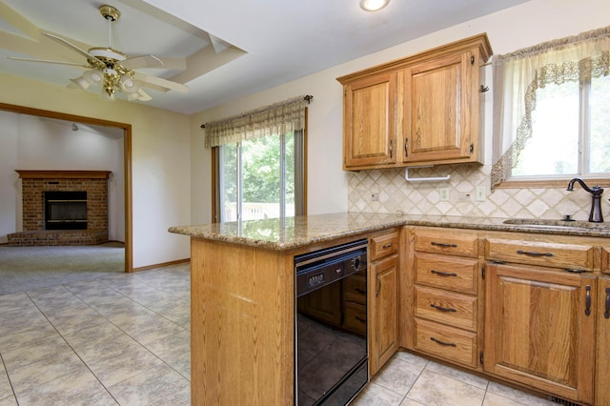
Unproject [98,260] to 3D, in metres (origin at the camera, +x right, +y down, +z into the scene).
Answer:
(-3.74, 1.05, 5.13)

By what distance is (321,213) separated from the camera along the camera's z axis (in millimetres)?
3172

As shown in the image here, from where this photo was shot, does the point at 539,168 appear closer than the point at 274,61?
Yes

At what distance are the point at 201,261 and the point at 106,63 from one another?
6.42ft

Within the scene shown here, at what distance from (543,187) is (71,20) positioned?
4.05 meters

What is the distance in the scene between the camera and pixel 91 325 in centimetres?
249

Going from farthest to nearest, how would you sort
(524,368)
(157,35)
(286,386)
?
(157,35)
(524,368)
(286,386)

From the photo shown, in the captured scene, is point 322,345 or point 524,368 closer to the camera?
point 322,345

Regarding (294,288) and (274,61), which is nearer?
(294,288)

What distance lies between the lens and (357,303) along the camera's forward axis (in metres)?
1.52

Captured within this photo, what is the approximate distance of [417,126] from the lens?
2.15 metres

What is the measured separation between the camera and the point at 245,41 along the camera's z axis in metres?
2.52

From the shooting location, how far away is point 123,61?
7.61 feet

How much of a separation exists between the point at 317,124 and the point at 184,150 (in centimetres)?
278

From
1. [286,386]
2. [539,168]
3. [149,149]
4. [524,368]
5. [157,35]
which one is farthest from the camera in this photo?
[149,149]

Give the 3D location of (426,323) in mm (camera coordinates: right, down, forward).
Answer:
(829, 822, 1929)

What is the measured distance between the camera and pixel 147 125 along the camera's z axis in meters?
4.39

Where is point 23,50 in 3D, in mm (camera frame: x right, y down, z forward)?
(-2038, -1107, 2047)

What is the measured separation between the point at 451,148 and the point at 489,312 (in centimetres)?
110

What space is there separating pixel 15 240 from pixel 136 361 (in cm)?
723

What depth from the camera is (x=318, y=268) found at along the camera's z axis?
124 centimetres

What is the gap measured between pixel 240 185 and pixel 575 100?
3.59 metres

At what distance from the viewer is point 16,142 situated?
22.1ft
